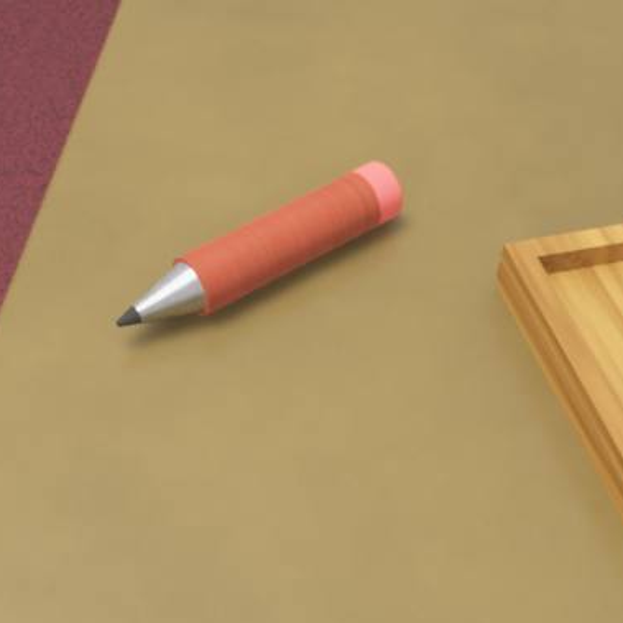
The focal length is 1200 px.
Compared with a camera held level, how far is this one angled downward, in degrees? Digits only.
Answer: 46
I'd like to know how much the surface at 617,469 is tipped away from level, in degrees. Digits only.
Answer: 90
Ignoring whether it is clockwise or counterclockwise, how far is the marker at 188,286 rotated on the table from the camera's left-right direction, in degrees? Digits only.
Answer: 39
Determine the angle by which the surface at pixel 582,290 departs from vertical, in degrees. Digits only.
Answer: 90
